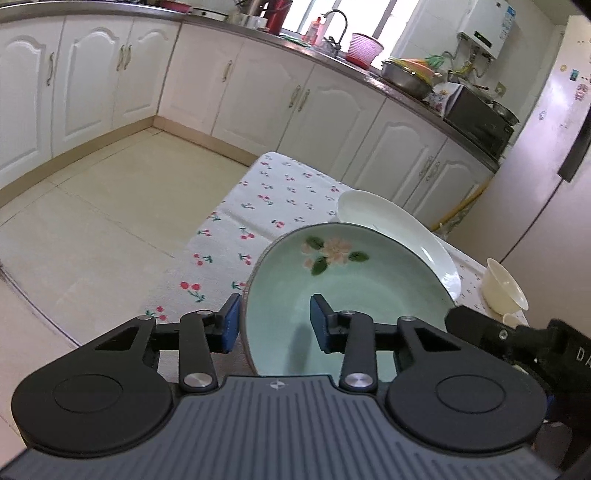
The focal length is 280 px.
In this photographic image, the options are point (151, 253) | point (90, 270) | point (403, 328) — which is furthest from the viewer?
point (151, 253)

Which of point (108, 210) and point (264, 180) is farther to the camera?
point (108, 210)

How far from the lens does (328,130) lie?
1.367 meters

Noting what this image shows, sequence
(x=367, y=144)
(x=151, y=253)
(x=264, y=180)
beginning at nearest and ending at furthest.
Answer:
(x=264, y=180), (x=151, y=253), (x=367, y=144)

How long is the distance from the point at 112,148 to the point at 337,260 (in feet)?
4.587

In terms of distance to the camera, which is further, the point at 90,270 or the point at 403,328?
the point at 90,270

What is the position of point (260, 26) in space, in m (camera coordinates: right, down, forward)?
(-0.163, -1.259, 1.294)

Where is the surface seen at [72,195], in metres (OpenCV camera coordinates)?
(-0.829, -0.162, 0.827)

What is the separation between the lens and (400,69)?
1138mm

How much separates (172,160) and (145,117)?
14.78 inches

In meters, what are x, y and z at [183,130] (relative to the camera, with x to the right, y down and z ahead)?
(-0.618, -0.639, 1.492)

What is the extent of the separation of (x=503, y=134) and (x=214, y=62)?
5.654 ft

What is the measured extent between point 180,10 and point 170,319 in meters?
1.710

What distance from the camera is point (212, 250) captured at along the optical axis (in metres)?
0.238

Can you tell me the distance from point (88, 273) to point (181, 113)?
3.758ft

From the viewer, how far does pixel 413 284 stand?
207mm

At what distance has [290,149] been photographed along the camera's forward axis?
145.8 centimetres

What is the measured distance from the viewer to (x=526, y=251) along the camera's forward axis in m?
0.576

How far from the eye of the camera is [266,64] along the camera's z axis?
1.221 metres

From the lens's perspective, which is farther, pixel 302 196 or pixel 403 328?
pixel 302 196

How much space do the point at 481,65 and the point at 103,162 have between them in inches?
90.41

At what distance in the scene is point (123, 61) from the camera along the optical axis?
874 mm

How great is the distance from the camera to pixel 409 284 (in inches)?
8.19
